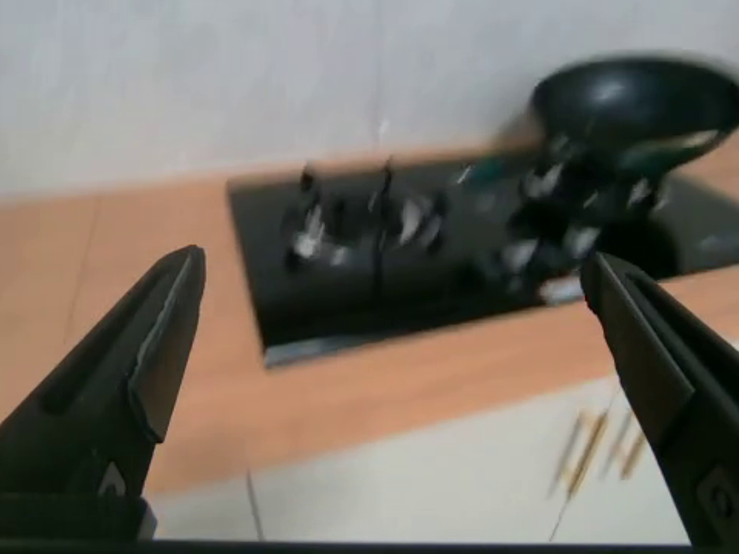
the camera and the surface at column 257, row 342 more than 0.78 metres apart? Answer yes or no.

no

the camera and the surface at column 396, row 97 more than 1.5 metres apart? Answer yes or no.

no

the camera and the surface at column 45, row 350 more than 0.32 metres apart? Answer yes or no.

yes

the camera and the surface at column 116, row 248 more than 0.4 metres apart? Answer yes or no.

yes

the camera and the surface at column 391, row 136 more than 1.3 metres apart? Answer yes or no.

no

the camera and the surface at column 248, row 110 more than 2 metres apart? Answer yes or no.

no

